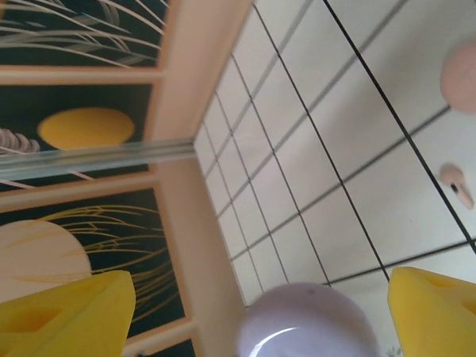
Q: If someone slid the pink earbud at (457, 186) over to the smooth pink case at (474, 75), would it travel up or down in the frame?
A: up
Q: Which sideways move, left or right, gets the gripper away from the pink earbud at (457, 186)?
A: left
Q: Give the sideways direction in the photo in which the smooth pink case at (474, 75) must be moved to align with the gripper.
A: left
